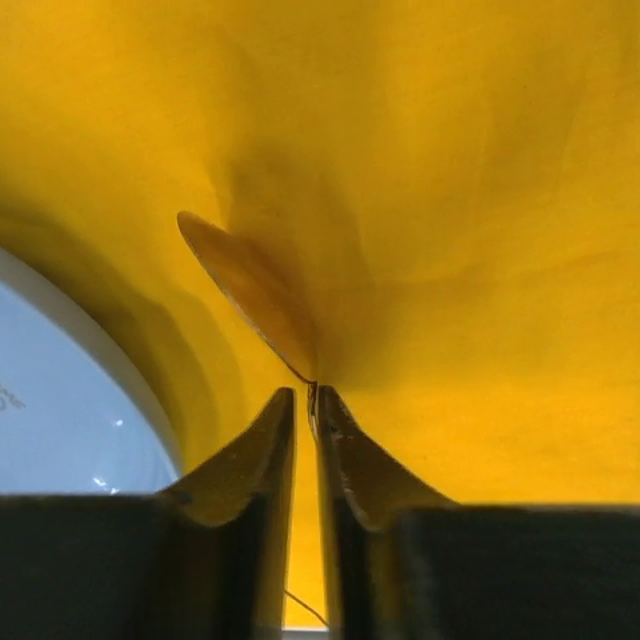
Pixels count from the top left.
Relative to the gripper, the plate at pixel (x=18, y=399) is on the left.
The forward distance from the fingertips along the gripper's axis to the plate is 20 mm.
